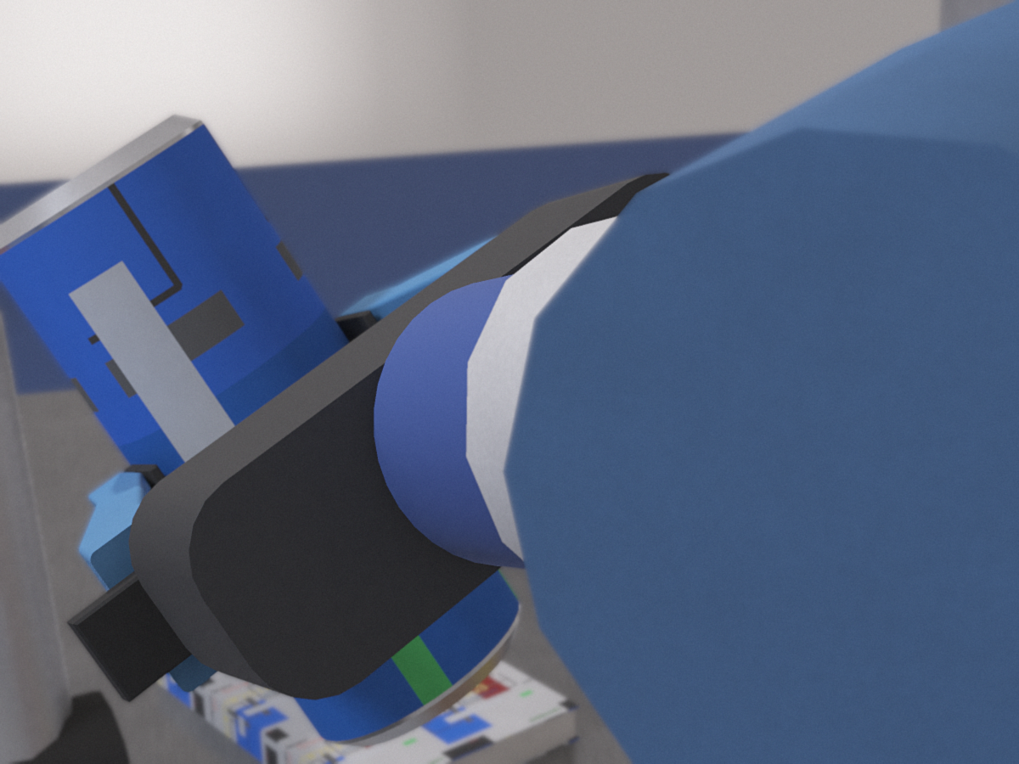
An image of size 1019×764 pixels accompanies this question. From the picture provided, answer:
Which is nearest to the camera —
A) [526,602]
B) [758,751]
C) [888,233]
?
[888,233]

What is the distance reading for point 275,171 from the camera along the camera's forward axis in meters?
5.075

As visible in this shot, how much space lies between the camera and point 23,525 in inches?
24.74

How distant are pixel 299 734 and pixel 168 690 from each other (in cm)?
12.2

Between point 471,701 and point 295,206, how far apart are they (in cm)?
379.6

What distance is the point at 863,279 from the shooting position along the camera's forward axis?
0.150m

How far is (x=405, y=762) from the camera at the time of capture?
36.91 inches

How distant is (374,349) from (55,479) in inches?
43.36

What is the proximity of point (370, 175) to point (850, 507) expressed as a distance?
489.8 cm

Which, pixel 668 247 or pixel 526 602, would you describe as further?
pixel 526 602

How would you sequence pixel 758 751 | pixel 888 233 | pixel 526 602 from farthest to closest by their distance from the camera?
pixel 526 602, pixel 758 751, pixel 888 233

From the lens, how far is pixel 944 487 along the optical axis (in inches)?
5.98

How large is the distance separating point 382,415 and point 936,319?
0.463 feet

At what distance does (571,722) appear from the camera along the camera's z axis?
98.9 centimetres

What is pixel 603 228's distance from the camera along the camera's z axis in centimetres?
23.4

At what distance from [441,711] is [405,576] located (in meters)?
0.116

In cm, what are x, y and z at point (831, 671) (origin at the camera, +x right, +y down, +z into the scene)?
(2.8, 2.5, 16.2)

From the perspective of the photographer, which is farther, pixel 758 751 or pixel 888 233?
pixel 758 751

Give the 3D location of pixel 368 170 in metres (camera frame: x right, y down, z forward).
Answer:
(-0.379, -0.571, 5.063)

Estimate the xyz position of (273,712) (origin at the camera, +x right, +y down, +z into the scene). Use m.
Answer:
(-0.124, 0.174, 0.989)

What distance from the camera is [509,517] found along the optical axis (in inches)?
9.28

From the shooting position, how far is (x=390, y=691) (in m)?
0.390
